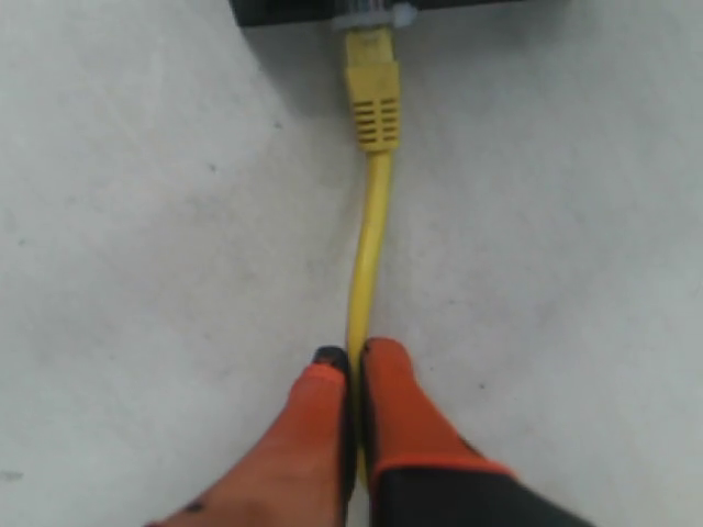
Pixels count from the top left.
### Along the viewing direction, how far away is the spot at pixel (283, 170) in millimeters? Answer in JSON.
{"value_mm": 135}

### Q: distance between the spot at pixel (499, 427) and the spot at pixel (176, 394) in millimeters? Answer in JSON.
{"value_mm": 86}

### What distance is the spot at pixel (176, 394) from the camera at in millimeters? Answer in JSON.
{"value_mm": 137}

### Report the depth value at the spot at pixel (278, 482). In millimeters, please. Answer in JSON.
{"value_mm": 68}

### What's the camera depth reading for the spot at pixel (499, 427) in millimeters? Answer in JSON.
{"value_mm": 147}

